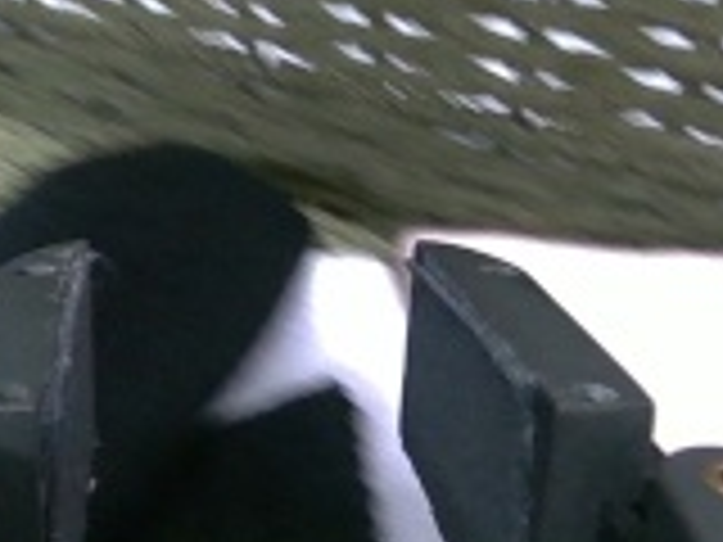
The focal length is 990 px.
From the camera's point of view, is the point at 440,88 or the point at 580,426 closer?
the point at 580,426

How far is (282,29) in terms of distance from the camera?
6.89 inches

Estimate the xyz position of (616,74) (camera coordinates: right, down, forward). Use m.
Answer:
(0.037, -0.030, 0.158)

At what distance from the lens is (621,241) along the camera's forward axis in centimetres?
17.3

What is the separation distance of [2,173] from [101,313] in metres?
0.080

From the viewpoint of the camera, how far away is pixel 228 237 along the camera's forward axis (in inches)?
5.29

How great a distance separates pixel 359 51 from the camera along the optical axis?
17.4cm

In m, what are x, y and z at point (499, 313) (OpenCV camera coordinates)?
(0.011, 0.004, 0.089)

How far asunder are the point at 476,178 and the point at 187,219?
0.062 metres

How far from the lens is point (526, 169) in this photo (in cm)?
17.8

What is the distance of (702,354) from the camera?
146 millimetres

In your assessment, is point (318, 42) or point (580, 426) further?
point (318, 42)

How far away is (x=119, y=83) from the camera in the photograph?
0.193 metres

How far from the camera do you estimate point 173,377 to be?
0.113m

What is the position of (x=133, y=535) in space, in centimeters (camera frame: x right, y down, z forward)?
(-2.4, 2.8, 10.0)

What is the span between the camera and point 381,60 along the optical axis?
0.173 m

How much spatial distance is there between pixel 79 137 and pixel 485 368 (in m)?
0.128

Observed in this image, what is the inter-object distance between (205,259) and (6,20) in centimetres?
9.9

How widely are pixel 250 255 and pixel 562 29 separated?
0.059 m
